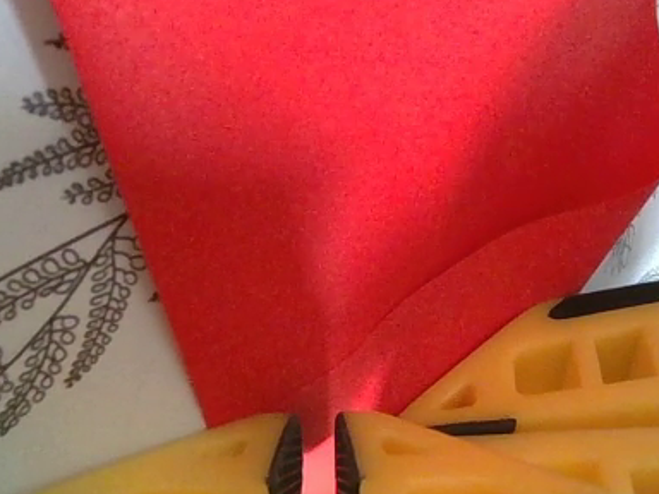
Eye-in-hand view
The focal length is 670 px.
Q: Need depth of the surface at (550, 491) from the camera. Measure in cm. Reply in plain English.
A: The range from the camera to the surface at (550, 491) is 7 centimeters.
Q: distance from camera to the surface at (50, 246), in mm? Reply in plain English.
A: The surface at (50, 246) appears at a camera distance of 61 millimeters.
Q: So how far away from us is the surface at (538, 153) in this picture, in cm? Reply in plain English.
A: The surface at (538, 153) lies at roughly 11 centimeters from the camera.
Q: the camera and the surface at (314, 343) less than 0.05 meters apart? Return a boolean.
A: false
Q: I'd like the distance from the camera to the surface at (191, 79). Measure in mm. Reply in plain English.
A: The surface at (191, 79) sits 62 millimeters from the camera.
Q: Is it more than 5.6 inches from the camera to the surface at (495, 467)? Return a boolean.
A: false
